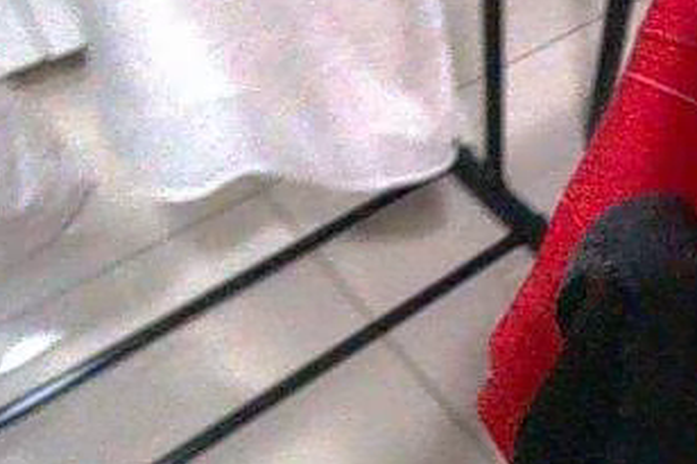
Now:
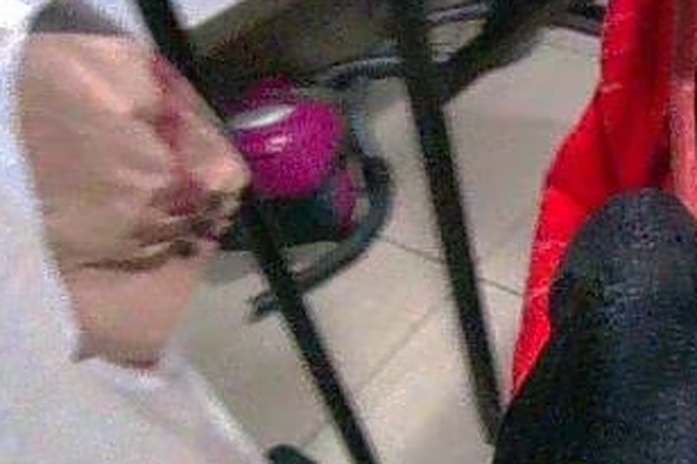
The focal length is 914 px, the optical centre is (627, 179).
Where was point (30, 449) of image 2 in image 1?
out of view
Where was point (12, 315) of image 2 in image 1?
out of view
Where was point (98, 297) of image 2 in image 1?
out of view
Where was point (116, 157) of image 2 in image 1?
out of view
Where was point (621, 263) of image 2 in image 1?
on the gripper
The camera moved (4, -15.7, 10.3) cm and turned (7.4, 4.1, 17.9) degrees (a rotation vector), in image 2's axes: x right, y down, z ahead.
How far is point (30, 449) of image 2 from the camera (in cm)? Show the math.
Match in image 1: out of view, so can't triangulate
Depth by eye ≈ 53.3 cm
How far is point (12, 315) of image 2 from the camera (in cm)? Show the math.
Match in image 1: out of view, so can't triangulate
Depth by eye ≈ 46.7 cm
